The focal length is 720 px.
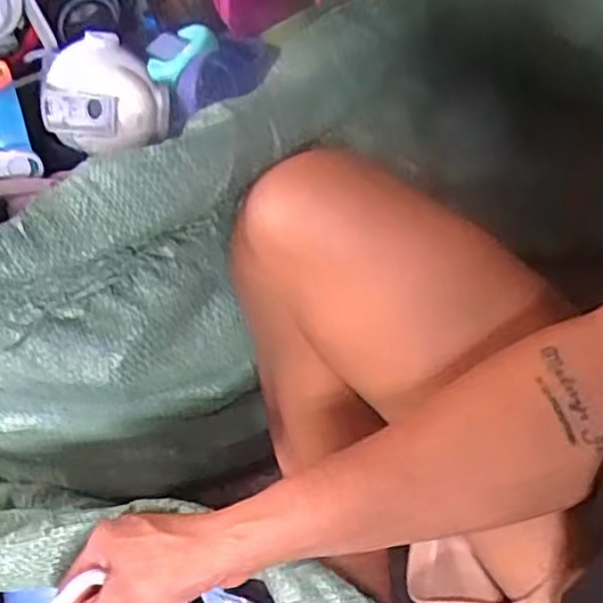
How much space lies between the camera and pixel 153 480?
25.18 inches

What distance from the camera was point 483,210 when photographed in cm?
101.2

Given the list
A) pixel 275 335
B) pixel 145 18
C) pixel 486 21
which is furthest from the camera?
pixel 486 21

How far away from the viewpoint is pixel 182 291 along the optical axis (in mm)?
495

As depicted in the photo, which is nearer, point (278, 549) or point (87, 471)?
point (278, 549)

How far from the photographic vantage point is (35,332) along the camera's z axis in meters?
0.475

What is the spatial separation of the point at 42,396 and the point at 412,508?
287 millimetres

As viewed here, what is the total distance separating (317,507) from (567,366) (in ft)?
0.498

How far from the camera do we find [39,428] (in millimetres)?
541

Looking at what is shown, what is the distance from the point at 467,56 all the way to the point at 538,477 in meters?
0.625

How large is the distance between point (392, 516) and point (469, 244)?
174 millimetres

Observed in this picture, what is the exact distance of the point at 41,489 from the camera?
1.997ft

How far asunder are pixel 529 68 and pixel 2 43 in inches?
22.74

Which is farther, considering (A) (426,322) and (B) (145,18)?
(B) (145,18)

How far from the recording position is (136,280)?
0.469 metres

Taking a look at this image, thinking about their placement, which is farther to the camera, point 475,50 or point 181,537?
point 475,50

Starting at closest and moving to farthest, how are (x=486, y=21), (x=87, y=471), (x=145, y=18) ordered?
1. (x=87, y=471)
2. (x=145, y=18)
3. (x=486, y=21)

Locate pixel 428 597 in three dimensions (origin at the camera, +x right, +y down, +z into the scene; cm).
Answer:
(9.9, 23.2, 54.2)

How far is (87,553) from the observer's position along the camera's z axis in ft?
1.398

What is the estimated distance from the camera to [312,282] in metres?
0.456

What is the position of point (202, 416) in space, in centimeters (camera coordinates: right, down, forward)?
(-8.3, 9.7, 58.3)

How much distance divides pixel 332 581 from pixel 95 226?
0.907ft

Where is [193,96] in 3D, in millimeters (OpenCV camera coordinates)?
(-87, -155, 591)
